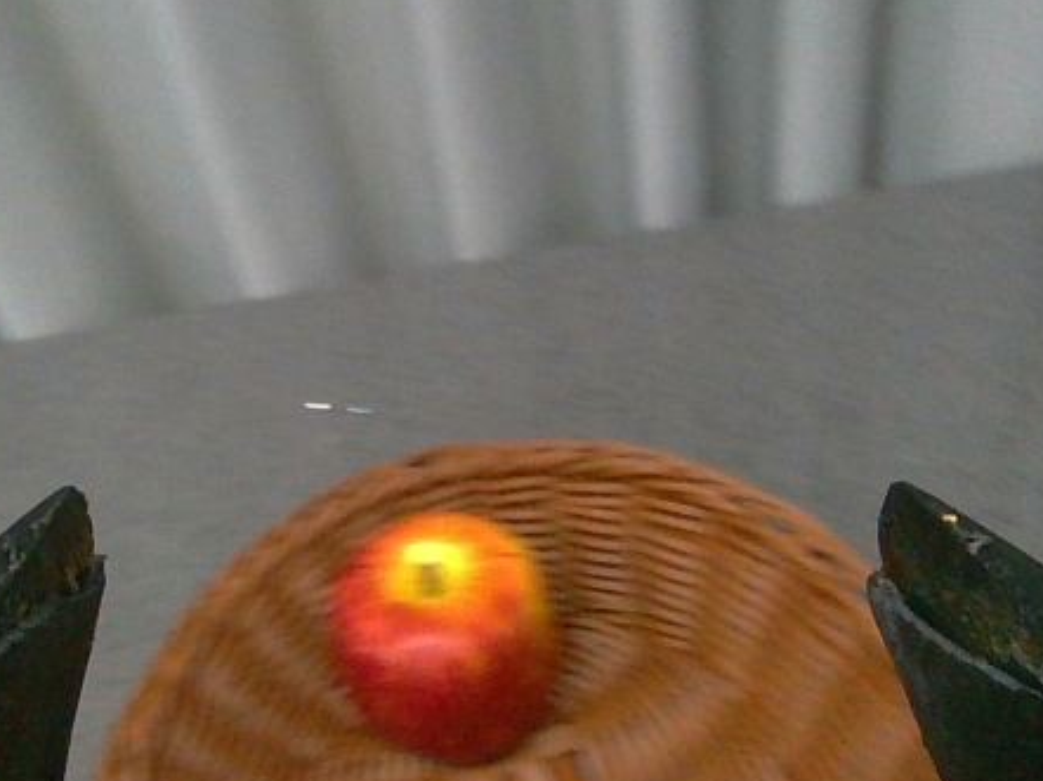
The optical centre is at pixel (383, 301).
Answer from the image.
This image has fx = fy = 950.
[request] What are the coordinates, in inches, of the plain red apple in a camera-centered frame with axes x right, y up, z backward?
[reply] 0.7, -3.7, -10.5
